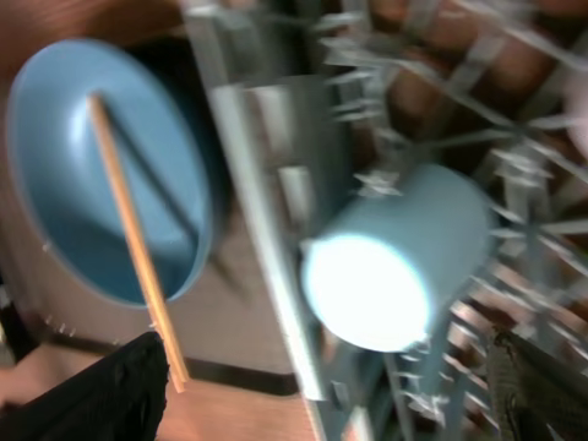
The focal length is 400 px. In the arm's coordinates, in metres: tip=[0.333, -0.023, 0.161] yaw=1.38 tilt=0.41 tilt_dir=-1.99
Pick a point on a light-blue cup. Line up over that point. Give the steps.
Light-blue cup: pixel (396, 256)
Going straight down, the gripper lands at: (384, 260)
Error right in the picture ≈ 0.004 m
Error up in the picture ≈ 0.002 m
Picture right, in the arm's axes = (cos(yaw), sin(yaw)) = (cos(1.38), sin(1.38)) = (0.190, 0.982)
Picture up, in the arm's axes = (-sin(yaw), cos(yaw)) = (-0.982, 0.190)
Move = error right × picture right + error up × picture up = 0.004 × (0.190, 0.982) + 0.002 × (-0.982, 0.190) = (-0.001, 0.004) m
Target = tip + move = (0.333, -0.023) + (-0.001, 0.004) = (0.332, -0.019) m
Distance to move = √((-0.001)² + 0.004²) = 0.004 m
Lined up already (within 0.02 m)? 0.004 < 0.02, so yes
